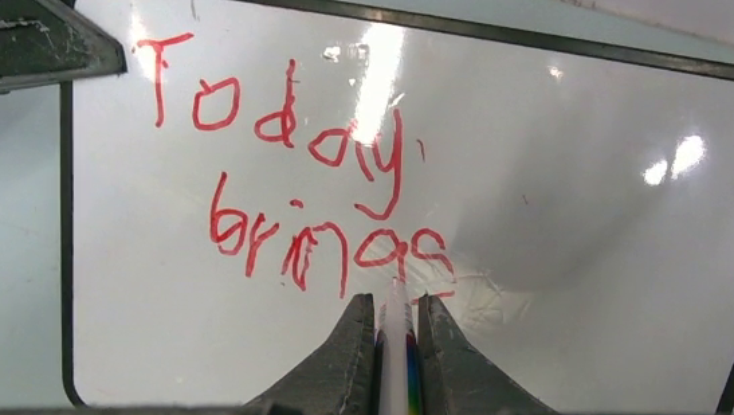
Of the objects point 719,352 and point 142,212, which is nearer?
point 719,352

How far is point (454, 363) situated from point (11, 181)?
41.7 cm

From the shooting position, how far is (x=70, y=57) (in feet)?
0.802

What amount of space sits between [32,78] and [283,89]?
103mm

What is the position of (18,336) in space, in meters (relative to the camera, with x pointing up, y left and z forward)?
(-0.075, 0.202, 0.342)

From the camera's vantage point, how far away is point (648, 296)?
21.6 cm

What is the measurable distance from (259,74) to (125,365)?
152 mm

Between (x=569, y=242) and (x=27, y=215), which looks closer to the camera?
(x=569, y=242)

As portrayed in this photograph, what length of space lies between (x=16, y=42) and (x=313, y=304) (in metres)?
0.159

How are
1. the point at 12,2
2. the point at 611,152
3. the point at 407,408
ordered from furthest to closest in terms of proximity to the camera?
the point at 12,2, the point at 611,152, the point at 407,408

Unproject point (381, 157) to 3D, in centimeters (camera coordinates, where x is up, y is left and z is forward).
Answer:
(1.9, -0.6, 23.0)

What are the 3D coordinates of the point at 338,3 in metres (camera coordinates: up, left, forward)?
(0.077, 0.010, 0.225)

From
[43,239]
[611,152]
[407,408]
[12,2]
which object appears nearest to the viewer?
[407,408]

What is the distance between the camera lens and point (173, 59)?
0.797 feet

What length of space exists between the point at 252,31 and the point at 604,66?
0.134 meters

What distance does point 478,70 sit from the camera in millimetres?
217

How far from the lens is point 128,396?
27.8cm

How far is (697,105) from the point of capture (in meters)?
0.201

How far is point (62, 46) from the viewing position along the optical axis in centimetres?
24.4

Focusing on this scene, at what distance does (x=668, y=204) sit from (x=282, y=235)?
0.153m

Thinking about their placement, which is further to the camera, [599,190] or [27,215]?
[27,215]

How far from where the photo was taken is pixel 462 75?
218mm

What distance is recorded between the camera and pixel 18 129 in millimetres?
448
